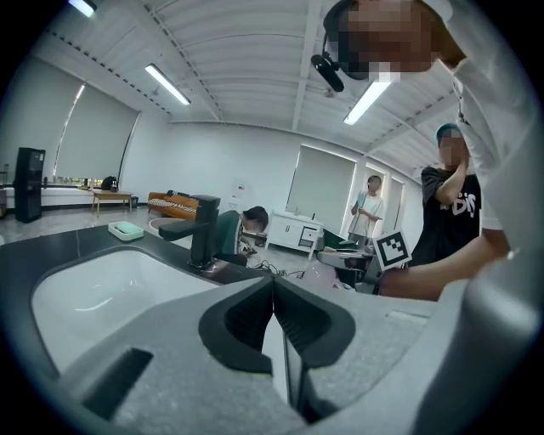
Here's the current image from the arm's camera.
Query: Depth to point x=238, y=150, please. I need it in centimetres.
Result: about 301.2 cm
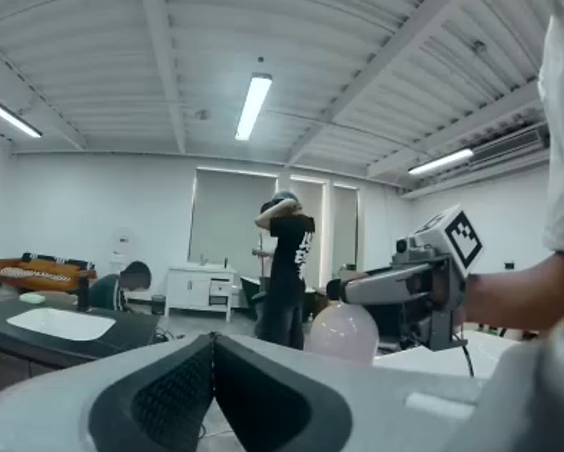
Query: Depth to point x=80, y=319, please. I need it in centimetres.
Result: about 62.2 cm
